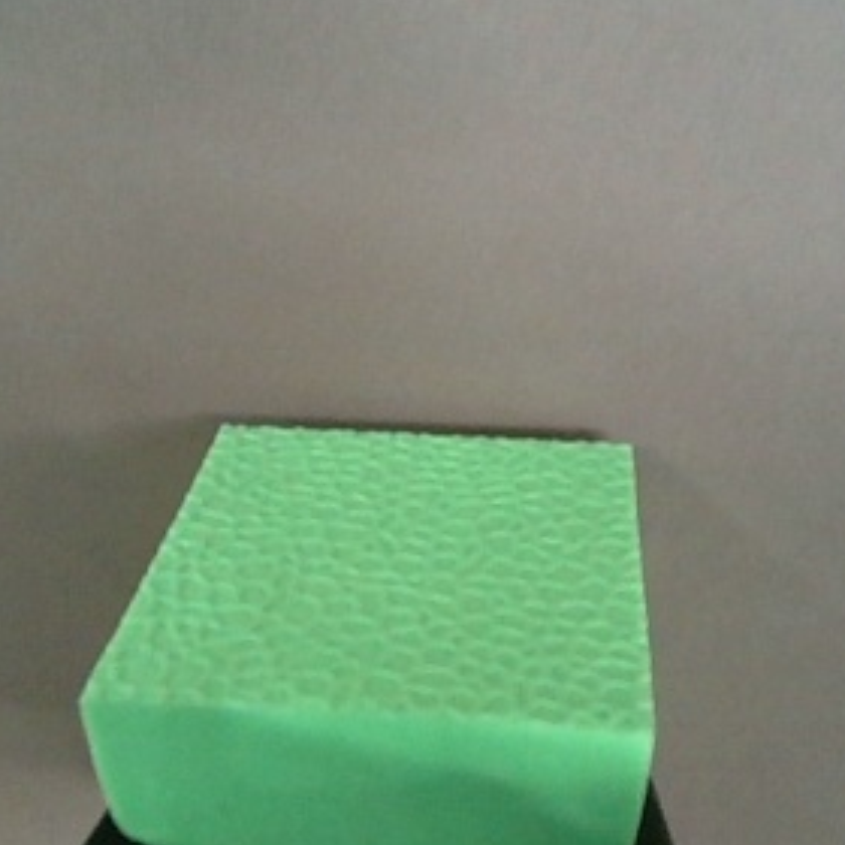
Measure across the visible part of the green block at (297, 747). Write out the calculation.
Actual size: about 5.5 cm
Opposite edges: (89, 737), (647, 766)
Size in the image = sqrt((647 - 89)^2 + (766 - 737)^2) = 559 px
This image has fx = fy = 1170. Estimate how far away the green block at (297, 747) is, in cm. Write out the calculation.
Depth = focal length * actual size / size in the image = 1170 * 5.5 / 559 = 11.5 cm
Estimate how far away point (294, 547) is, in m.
0.136
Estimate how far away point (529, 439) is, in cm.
16.9
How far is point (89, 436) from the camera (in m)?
0.174
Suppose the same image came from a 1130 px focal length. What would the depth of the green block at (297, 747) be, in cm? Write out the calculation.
Depth = focal length * actual size / size in the image = 1130 * 5.5 / 559 = 11.1 cm
